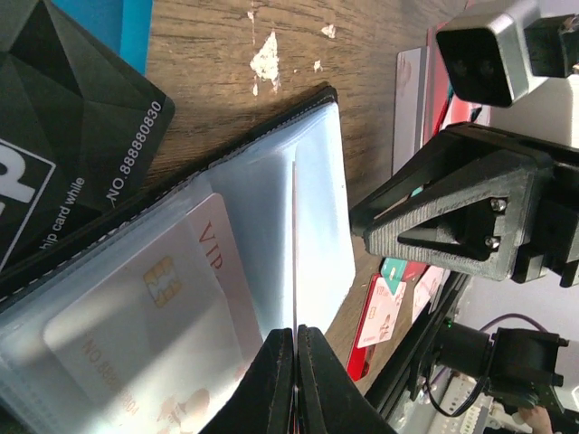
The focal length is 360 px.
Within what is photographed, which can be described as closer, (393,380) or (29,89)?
(29,89)

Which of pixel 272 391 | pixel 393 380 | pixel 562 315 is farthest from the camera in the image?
pixel 562 315

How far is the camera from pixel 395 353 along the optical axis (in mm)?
399

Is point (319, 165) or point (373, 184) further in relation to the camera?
point (373, 184)

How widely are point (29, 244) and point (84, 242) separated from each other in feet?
0.033

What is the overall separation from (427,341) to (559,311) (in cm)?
41.5

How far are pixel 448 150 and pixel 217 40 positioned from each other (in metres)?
0.143

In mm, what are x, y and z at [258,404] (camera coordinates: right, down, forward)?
(-6, 30, 57)

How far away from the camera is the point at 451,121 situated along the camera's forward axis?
1.041 ft

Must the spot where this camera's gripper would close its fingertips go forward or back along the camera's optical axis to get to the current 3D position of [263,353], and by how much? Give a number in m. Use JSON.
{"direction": "back", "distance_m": 0.020}

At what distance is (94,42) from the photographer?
0.076 m

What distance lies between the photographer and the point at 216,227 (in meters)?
0.100

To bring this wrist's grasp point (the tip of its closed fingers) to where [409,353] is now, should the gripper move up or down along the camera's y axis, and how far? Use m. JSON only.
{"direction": "down", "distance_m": 0.122}

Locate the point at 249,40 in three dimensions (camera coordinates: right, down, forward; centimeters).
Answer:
(-1.4, -5.8, 11.3)

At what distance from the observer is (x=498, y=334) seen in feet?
1.483

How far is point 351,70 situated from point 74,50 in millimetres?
125

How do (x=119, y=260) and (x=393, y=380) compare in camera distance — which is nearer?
(x=119, y=260)

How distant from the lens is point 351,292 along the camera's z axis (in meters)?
0.228

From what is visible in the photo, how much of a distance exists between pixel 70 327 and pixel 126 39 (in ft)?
0.212

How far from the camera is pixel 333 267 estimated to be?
0.156m

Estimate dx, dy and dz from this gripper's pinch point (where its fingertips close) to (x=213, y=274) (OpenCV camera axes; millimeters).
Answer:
(-24, -19, 7)

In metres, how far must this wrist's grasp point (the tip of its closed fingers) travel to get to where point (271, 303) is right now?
0.035

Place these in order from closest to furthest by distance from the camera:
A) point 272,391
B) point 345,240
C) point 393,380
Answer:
1. point 272,391
2. point 345,240
3. point 393,380

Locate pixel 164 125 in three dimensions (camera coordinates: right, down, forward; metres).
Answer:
(-0.034, -0.025, 0.094)

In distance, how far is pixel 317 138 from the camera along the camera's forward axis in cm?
12.6

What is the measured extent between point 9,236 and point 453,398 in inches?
29.49

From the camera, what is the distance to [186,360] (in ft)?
0.324
